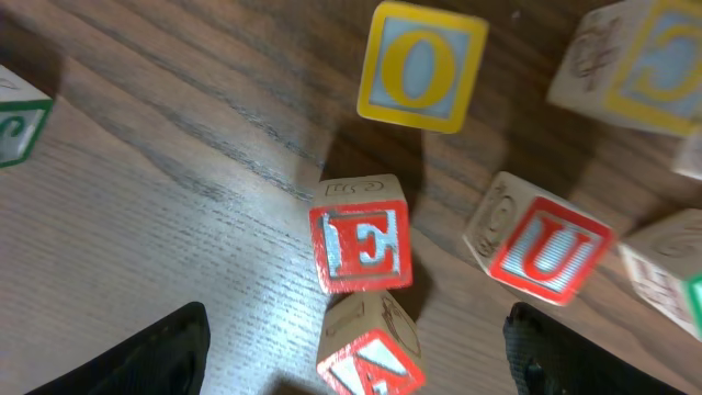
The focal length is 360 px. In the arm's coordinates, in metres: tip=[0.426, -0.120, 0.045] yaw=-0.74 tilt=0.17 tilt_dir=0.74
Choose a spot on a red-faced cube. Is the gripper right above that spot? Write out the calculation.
Red-faced cube: at (359, 218)
Going straight down, the gripper lands at: (349, 283)
Error right in the image ≈ 0.002 m
Error up in the image ≈ 0.023 m
Image right, in the arm's axes = (cos(yaw), sin(yaw)) = (cos(-0.74), sin(-0.74)) = (0.738, -0.674)
Image up, in the arm's axes = (-sin(yaw), cos(yaw)) = (0.674, 0.738)
Move = error right × image right + error up × image up = 0.002 × (0.738, -0.674) + 0.023 × (0.674, 0.738) = (0.017, 0.016) m
Target = tip + move = (0.426, -0.120) + (0.017, 0.016) = (0.443, -0.104) m
Distance to move = √(0.017² + 0.016²) = 0.023 m
Lined up (within 0.02 m)? 0.023 ≥ 0.02, so no
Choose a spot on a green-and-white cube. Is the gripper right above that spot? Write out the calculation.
Green-and-white cube: at (25, 103)
Going straight down, the gripper lands at: (349, 283)
Error right in the image ≈ -0.109 m
Error up in the image ≈ 0.055 m
Image right, in the arm's axes = (cos(yaw), sin(yaw)) = (cos(-0.74), sin(-0.74)) = (0.738, -0.674)
Image up, in the arm's axes = (-sin(yaw), cos(yaw)) = (0.674, 0.738)
Move = error right × image right + error up × image up = -0.109 × (0.738, -0.674) + 0.055 × (0.674, 0.738) = (-0.043, 0.114) m
Target = tip + move = (0.426, -0.120) + (-0.043, 0.114) = (0.383, -0.006) m
Distance to move = √((-0.043)² + 0.114²) = 0.122 m
Lined up (within 0.02 m)? 0.122 ≥ 0.02, so no
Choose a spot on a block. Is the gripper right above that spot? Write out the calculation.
Block: at (425, 40)
Going straight down, the gripper lands at: (349, 283)
Error right in the image ≈ 0.019 m
Error up in the image ≈ 0.073 m
Image right, in the arm's axes = (cos(yaw), sin(yaw)) = (cos(-0.74), sin(-0.74)) = (0.738, -0.674)
Image up, in the arm's axes = (-sin(yaw), cos(yaw)) = (0.674, 0.738)
Move = error right × image right + error up × image up = 0.019 × (0.738, -0.674) + 0.073 × (0.674, 0.738) = (0.063, 0.041) m
Target = tip + move = (0.426, -0.120) + (0.063, 0.041) = (0.489, -0.079) m
Distance to move = √(0.063² + 0.041²) = 0.075 m
Lined up (within 0.02 m)? 0.075 ≥ 0.02, so no
